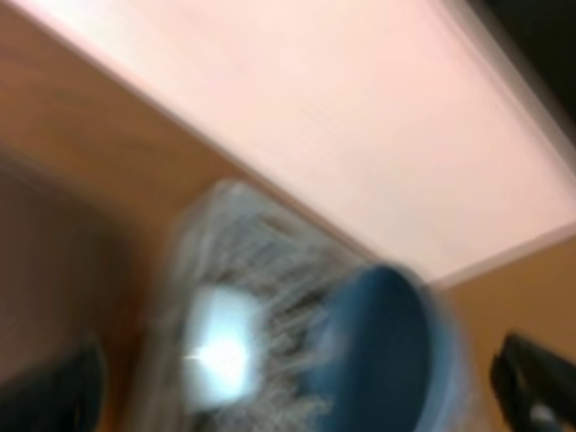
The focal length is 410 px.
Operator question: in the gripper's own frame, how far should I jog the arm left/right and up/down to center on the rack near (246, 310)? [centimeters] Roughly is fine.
4 to the left / 16 down

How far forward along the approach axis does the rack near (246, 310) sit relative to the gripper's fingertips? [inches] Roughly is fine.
10

